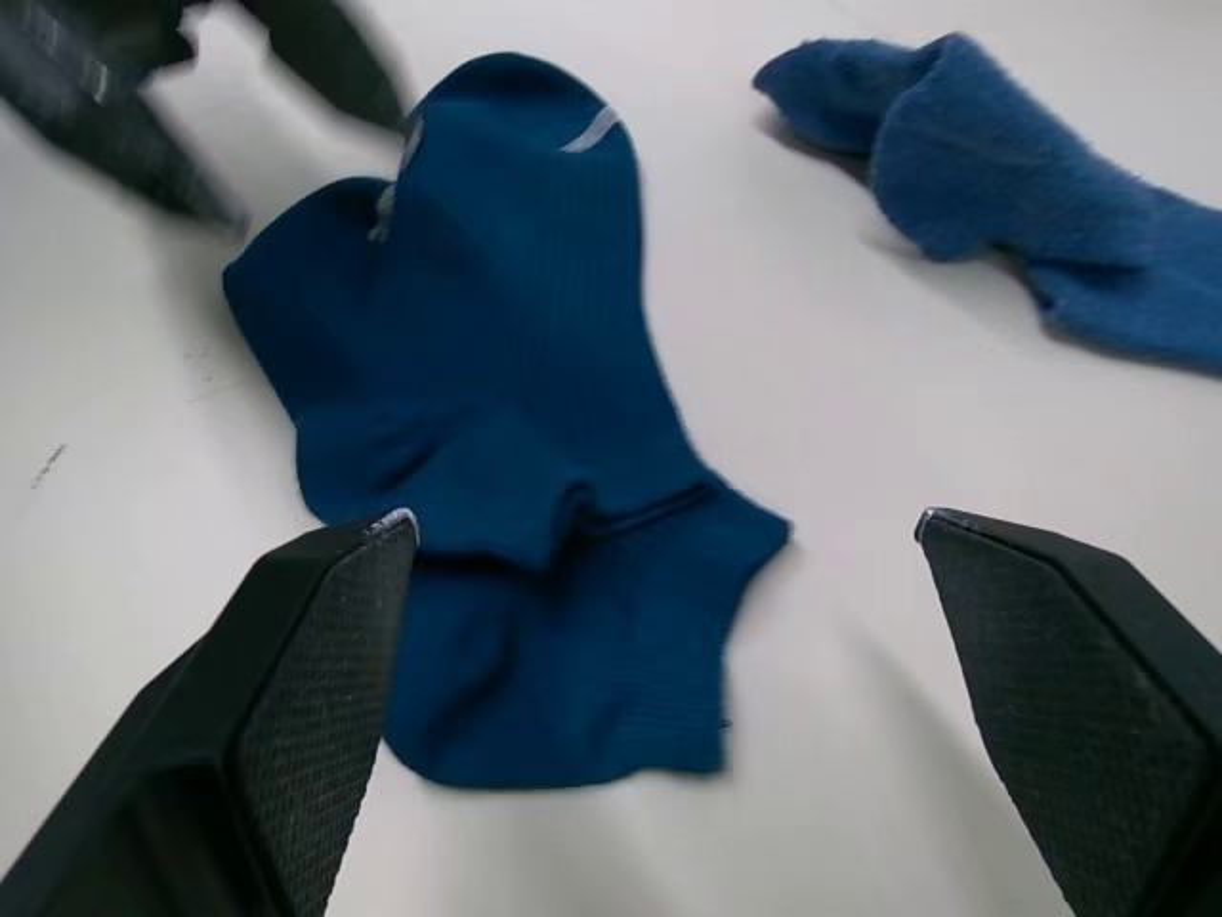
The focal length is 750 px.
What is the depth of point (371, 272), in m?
0.222
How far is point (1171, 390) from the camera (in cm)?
20.3
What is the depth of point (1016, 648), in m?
0.080
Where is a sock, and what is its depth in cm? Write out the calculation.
Pixel: (461, 363)
Edge pixels: (320, 514), (665, 390)
Size in pixels = sqrt((665 - 320)^2 + (514 - 390)^2) = 367 px
Actual size: about 9.1 cm
Distance from the camera = focal length * actual size / size in pixels = 750 * 9.1 / 367 = 18.6 cm
